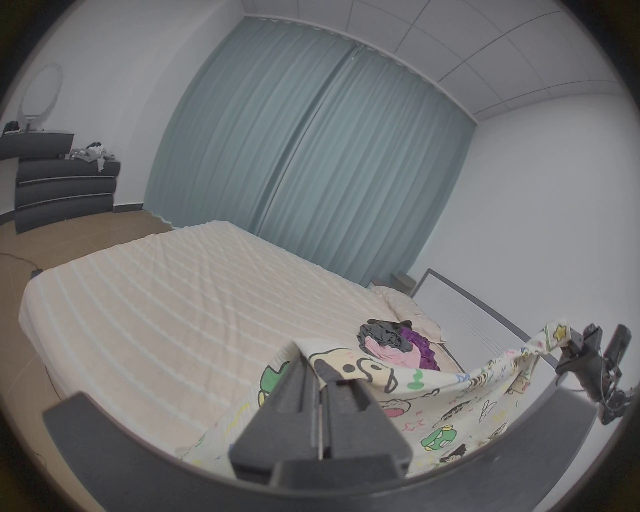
Find the distance between pixel (x=450, y=118) and the camera. Use m.
=> 1.40 m
Give me the range from the camera to pixel (x=289, y=198). Use m.
=> 1.63 m
Would pixel (x=278, y=269) be more than 2 m from the camera in this shot? Yes or no?
=> no
Does pixel (x=218, y=386) sit beyond the 0.2 m mark from the camera? Yes or no?
=> yes
Please tell me the depth of pixel (x=442, y=260) as seen from the camera. Use m.
=> 1.49 m
how far pixel (x=410, y=356) from pixel (x=442, y=260)
Use m.
=> 1.22 m
Pixel (x=410, y=356) is how far from the camera? Use m.
=> 0.67 m
